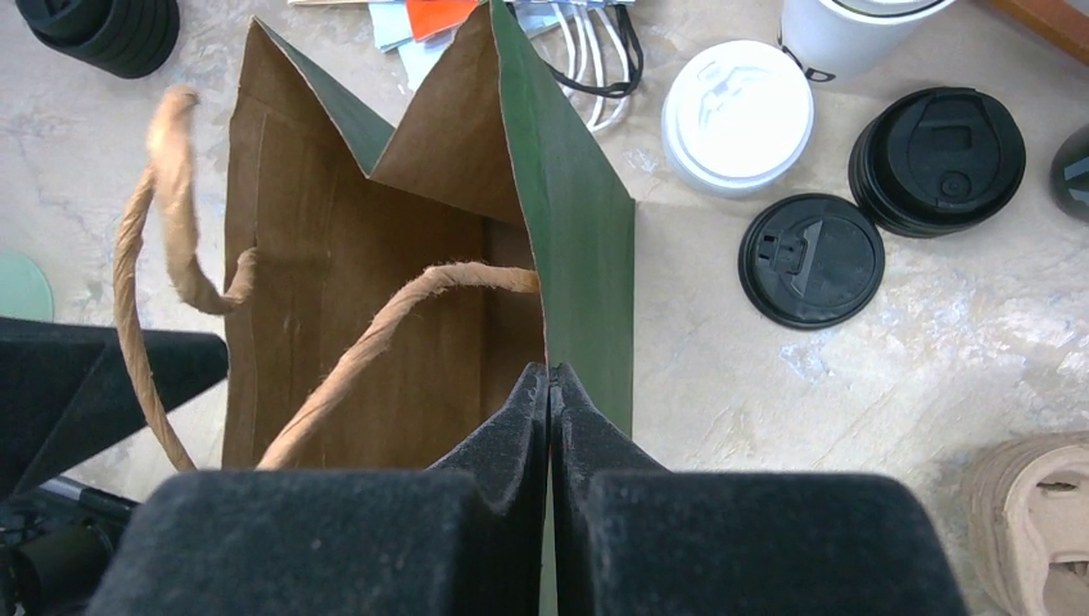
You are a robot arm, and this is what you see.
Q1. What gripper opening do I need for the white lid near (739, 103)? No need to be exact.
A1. 0.09 metres.

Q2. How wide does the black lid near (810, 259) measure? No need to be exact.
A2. 0.09 metres.

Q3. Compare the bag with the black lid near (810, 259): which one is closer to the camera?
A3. The bag.

